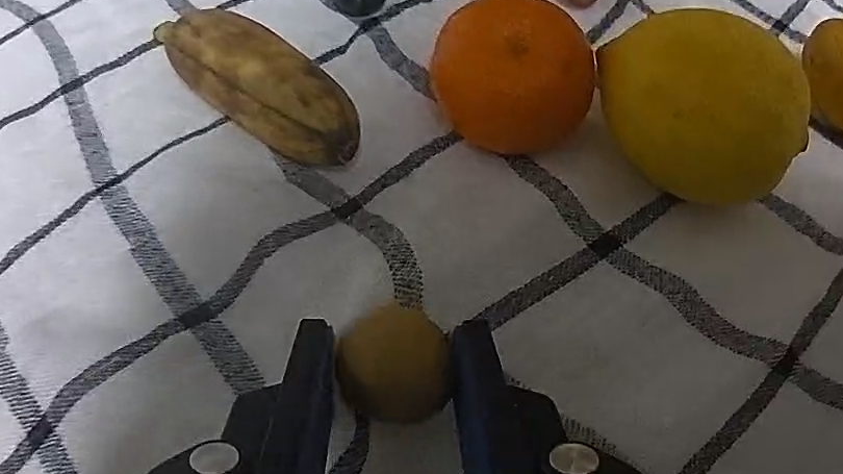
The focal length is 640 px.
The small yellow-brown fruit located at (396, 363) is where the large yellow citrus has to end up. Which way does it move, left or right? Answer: left
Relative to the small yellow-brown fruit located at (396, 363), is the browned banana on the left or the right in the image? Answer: left
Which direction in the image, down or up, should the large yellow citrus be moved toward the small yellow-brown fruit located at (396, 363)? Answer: down
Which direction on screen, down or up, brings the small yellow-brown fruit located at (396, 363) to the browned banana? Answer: up
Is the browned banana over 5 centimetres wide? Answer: no
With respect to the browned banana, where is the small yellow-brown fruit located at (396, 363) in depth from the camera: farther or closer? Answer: closer
